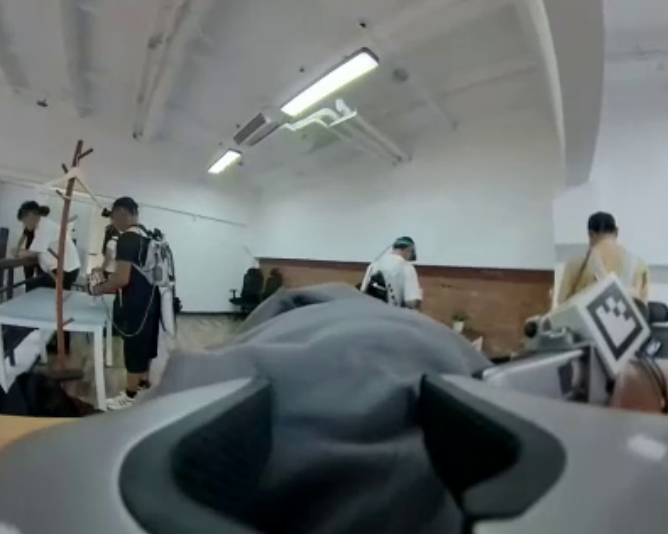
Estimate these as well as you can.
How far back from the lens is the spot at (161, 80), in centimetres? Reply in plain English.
The spot at (161, 80) has a depth from the camera of 249.3 centimetres.

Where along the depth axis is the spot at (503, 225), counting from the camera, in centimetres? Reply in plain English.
The spot at (503, 225) sits 229.7 centimetres from the camera.

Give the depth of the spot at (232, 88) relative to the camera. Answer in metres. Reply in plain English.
The camera is separated from the spot at (232, 88) by 2.811 metres.

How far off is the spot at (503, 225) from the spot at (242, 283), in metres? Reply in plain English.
The straight-line distance between the spot at (242, 283) and the spot at (503, 225) is 5.334 metres.

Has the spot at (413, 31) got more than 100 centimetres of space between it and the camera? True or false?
true

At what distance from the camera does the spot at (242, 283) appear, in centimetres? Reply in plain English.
From the viewpoint of this photo, the spot at (242, 283) is 585.4 centimetres away.

